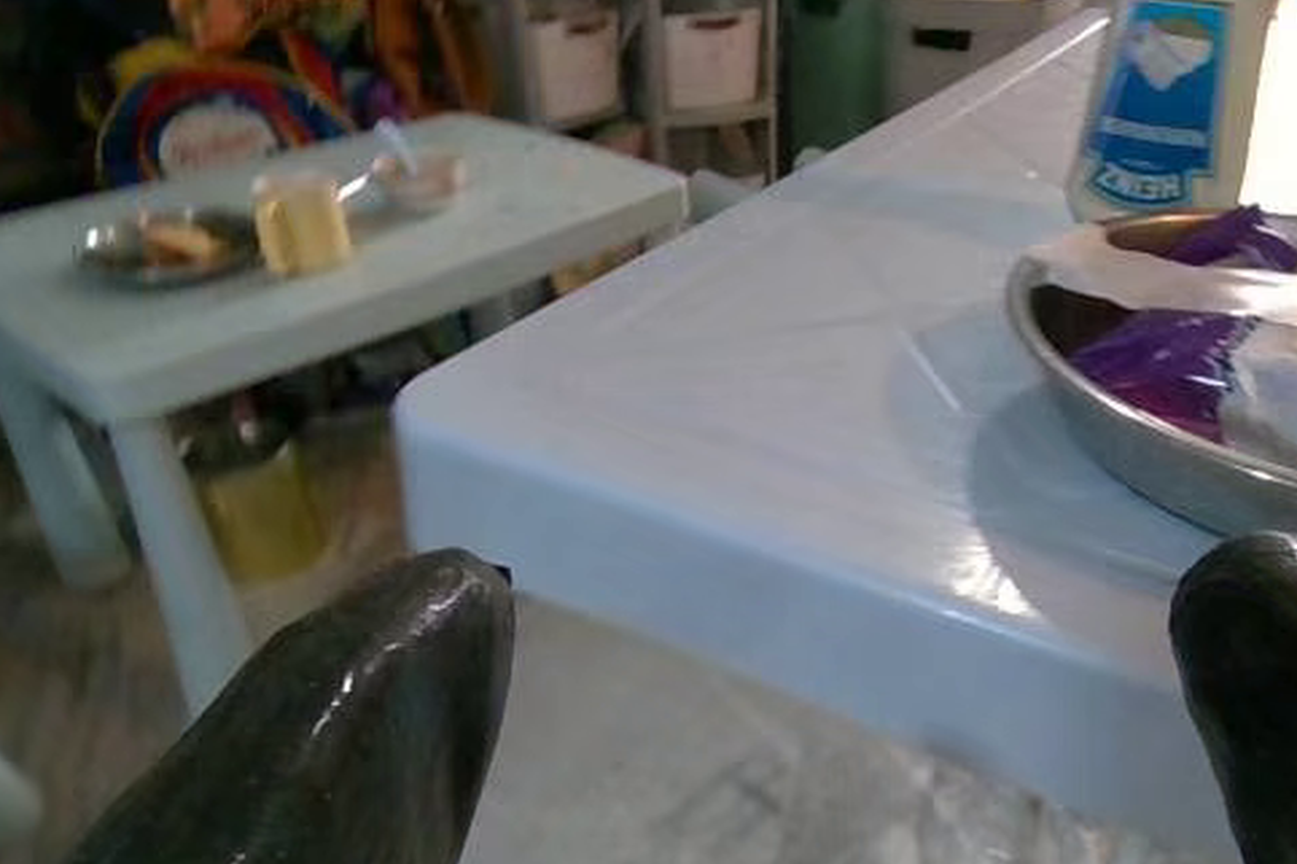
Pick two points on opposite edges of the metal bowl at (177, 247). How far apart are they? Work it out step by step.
True span: about 17.1 cm
Opposite edges: (76, 256), (255, 241)
Span in the image = sqrt((255 - 76)^2 + (256 - 241)^2) = 180 px
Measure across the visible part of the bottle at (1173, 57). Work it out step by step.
True span: about 4.8 cm
Opposite edges: (1105, 44), (1258, 74)
Span in the image = sqrt((1258 - 1105)^2 + (74 - 44)^2) = 156 px
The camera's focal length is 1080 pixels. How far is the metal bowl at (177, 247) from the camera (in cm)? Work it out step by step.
Depth = focal length * true span / span in the image = 1080 * 17.1 / 180 = 102.6 cm
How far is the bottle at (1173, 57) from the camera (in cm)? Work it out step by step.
Depth = focal length * true span / span in the image = 1080 * 4.8 / 156 = 33.2 cm
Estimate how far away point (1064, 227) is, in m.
0.397
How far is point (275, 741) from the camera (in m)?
0.065
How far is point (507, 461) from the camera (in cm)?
26.5
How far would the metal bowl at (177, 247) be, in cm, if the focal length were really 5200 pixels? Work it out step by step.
Depth = focal length * true span / span in the image = 5200 * 17.1 / 180 = 494.0 cm
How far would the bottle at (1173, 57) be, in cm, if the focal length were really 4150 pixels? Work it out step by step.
Depth = focal length * true span / span in the image = 4150 * 4.8 / 156 = 127.7 cm
